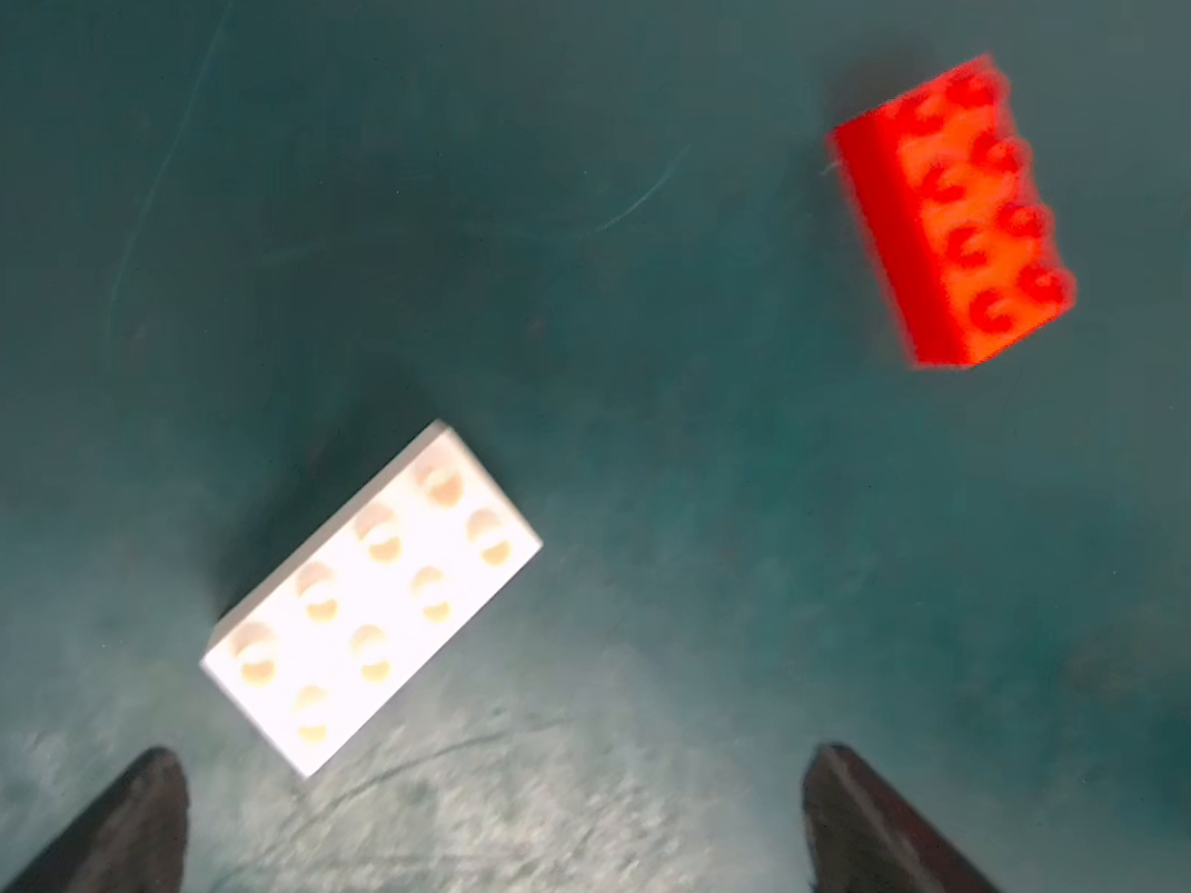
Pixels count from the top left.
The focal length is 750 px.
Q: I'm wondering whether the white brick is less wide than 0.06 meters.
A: Yes
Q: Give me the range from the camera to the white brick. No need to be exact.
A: Around 0.15 meters
